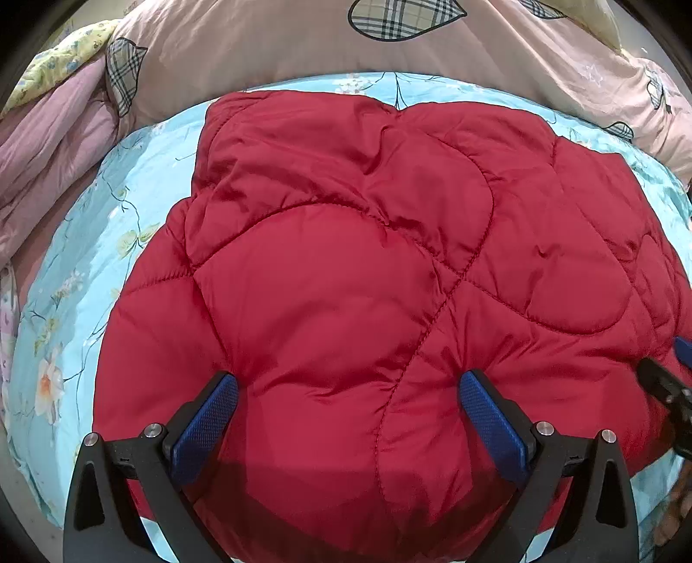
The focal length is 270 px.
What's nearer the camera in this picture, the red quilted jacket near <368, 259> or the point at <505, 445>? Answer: the point at <505, 445>
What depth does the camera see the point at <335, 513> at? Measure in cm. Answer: 7.2 centimeters
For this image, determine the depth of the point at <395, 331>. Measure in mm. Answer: 96 millimeters
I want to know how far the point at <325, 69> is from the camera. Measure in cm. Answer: 30.7 centimeters
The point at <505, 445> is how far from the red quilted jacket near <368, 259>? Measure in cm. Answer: 8.2 centimeters
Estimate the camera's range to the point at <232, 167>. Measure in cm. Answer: 11.9 centimeters
